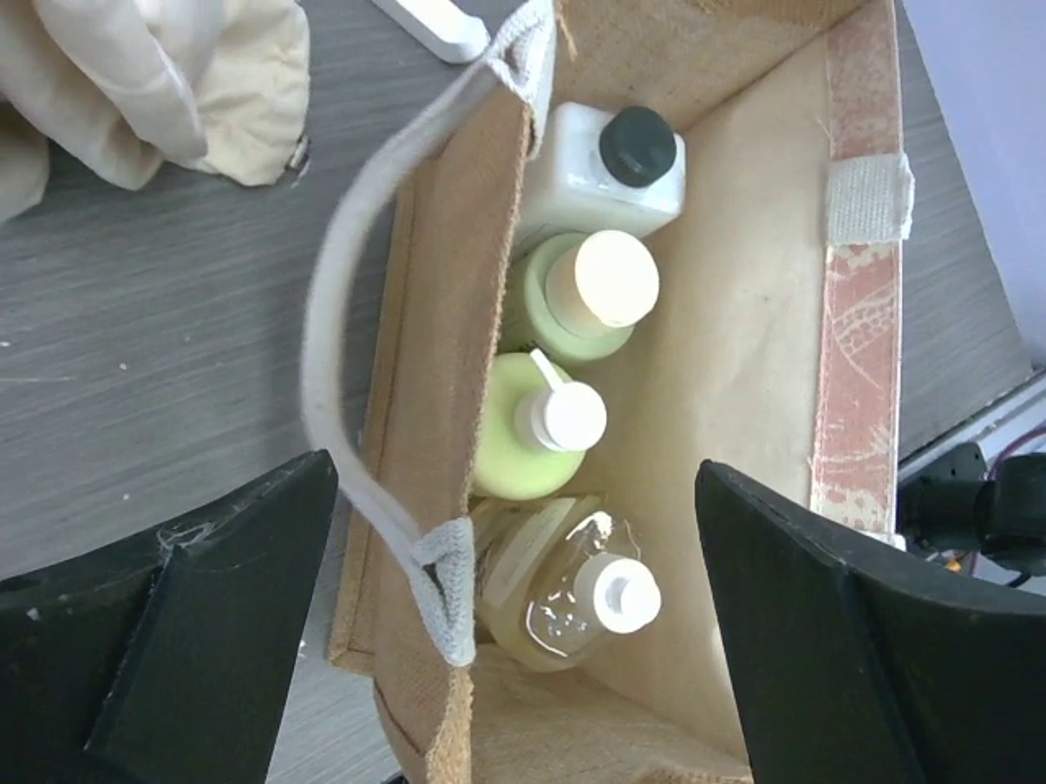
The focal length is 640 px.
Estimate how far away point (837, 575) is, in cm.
8.2
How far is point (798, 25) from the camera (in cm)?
27.6
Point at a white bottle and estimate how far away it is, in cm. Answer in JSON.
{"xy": [608, 170], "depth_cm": 30.4}
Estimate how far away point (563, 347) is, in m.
0.329
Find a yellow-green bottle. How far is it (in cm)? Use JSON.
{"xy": [543, 420], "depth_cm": 27.7}
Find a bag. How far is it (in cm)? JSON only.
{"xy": [760, 366], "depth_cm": 28.0}
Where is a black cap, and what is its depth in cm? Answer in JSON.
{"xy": [638, 139], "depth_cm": 29.7}
